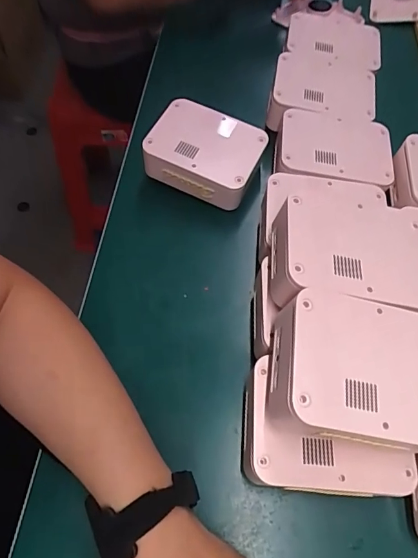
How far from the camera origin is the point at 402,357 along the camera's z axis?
0.305 m

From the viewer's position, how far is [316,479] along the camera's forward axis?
30.7 centimetres

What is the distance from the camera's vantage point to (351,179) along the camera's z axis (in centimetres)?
45.1

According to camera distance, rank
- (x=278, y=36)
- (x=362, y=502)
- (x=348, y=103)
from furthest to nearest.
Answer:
(x=278, y=36)
(x=348, y=103)
(x=362, y=502)

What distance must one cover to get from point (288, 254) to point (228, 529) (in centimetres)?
23.2

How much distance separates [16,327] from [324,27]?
0.542m

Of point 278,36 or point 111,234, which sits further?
point 278,36

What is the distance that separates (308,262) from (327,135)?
22.2 centimetres

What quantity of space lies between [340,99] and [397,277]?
0.274m

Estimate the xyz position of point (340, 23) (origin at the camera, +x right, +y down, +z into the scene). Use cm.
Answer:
(18.3, -35.6, 58.0)

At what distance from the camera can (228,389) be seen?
0.400m

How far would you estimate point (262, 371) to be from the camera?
1.122ft

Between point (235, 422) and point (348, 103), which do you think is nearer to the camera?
point (235, 422)

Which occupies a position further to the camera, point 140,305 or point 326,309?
point 140,305

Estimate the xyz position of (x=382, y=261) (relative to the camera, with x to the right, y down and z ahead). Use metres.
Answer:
(0.144, -0.015, 0.345)

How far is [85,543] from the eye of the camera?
34.5 cm

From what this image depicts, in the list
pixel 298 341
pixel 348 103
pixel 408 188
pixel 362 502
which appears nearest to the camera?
pixel 298 341

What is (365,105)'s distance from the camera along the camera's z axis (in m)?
0.502

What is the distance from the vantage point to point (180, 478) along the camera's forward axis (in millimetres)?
304

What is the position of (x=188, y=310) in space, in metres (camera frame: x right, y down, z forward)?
(-0.022, 0.034, 0.446)

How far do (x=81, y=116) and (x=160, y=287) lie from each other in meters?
0.689

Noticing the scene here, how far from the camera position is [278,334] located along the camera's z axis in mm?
326

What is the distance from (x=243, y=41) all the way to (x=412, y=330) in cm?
57.8
